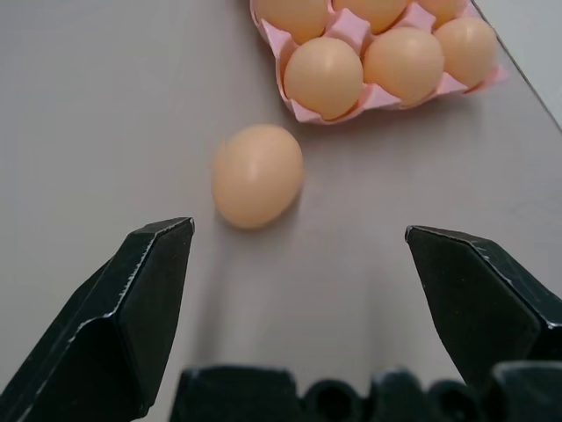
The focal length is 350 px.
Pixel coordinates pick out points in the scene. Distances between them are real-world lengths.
- Could you work out the distance between the spot at (234, 200) and the spot at (292, 90)?
- 6.3 centimeters.
- Say the depth of the spot at (253, 358).
- 14.4 centimeters.
- What distance is there between the spot at (114, 314) and the spot at (236, 232)?
- 10.6 centimeters.
- Estimate how far from the lens the spot at (255, 204) is.
- 14.3 centimeters.
